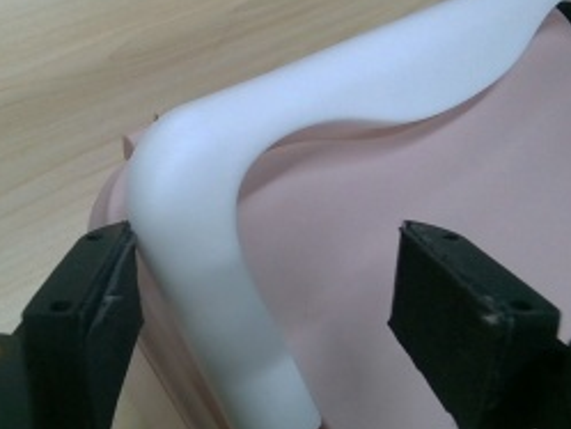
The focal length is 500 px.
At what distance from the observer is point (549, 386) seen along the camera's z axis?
74 mm

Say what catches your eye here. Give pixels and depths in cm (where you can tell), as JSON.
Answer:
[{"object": "pink lid", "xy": [540, 182]}, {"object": "white handle", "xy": [202, 237], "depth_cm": 9.3}]

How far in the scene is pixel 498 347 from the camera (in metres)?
0.073

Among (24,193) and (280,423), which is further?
(24,193)

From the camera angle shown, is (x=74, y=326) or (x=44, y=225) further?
(x=44, y=225)

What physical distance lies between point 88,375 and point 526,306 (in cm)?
6.3

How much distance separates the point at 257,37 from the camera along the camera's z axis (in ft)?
1.145

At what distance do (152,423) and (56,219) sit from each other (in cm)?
11.6

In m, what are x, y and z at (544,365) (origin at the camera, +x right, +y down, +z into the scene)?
(0.036, 0.022, 0.075)

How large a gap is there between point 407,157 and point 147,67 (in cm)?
19.8

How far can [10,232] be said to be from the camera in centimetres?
23.8

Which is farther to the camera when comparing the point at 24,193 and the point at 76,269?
the point at 24,193

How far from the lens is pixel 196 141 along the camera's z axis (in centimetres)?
9.4

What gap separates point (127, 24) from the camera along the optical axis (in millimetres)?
310

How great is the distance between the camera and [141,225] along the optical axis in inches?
3.61

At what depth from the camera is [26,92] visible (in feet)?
0.877

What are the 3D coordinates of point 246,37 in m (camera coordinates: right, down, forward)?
(-0.028, -0.121, 0.345)
